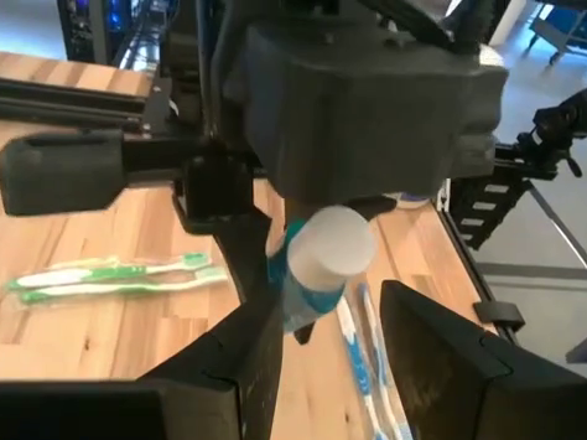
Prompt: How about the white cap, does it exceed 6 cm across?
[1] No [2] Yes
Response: [1]

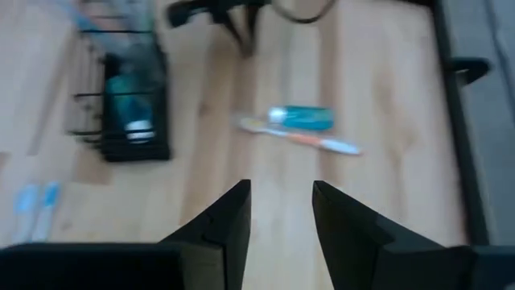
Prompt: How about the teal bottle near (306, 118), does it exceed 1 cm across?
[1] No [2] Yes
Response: [2]

